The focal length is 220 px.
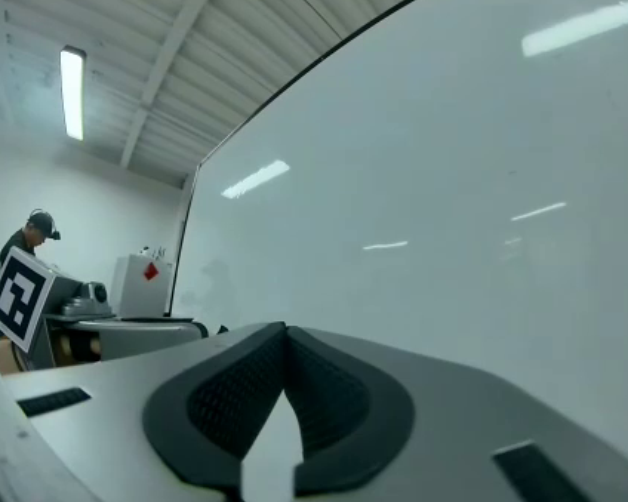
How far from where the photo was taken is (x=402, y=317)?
206 mm

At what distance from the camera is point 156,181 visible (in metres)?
2.429

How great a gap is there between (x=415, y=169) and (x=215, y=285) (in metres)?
0.419

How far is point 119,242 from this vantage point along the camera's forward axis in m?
2.075

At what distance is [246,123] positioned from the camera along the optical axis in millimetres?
522

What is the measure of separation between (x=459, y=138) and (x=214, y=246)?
0.492m

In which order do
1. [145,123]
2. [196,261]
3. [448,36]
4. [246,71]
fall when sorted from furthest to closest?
1. [145,123]
2. [246,71]
3. [196,261]
4. [448,36]

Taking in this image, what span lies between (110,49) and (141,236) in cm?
203.7

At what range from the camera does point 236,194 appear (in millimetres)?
465

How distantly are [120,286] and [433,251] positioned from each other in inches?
90.31

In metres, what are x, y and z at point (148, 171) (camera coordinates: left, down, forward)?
(2.202, -1.014, 2.389)

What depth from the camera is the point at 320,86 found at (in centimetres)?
34.7

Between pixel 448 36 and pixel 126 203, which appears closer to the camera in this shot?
pixel 448 36

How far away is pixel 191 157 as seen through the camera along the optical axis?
7.689ft

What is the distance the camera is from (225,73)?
1321 millimetres

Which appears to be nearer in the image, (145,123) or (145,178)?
(145,123)

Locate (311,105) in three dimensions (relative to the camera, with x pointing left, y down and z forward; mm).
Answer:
(0, -261, 353)

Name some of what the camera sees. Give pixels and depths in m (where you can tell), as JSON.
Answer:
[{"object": "board", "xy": [485, 166], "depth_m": 0.173}, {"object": "person", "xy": [31, 237]}, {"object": "white box", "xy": [139, 280], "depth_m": 1.651}]
